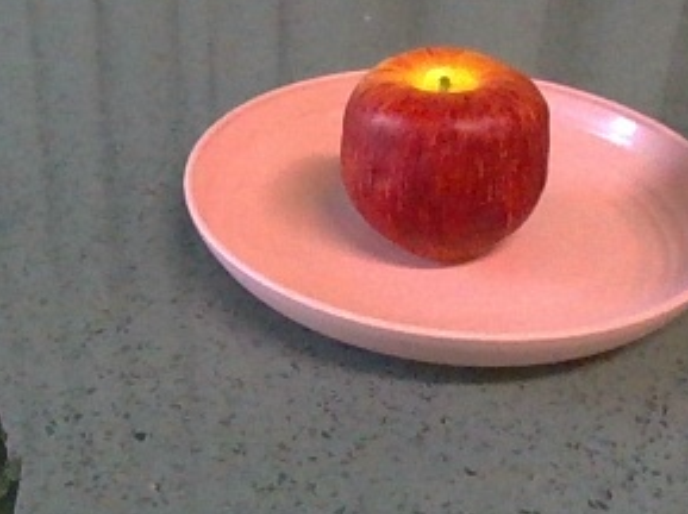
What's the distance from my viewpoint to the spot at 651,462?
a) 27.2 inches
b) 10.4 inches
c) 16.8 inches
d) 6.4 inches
b
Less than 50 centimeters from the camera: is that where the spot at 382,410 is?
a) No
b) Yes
b
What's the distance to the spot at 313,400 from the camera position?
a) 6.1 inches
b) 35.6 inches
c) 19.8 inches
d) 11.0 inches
d
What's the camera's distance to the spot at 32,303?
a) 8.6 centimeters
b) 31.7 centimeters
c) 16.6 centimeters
b
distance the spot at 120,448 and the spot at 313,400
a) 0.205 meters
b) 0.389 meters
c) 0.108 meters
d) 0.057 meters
d
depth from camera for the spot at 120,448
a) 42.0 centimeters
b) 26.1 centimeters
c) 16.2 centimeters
b
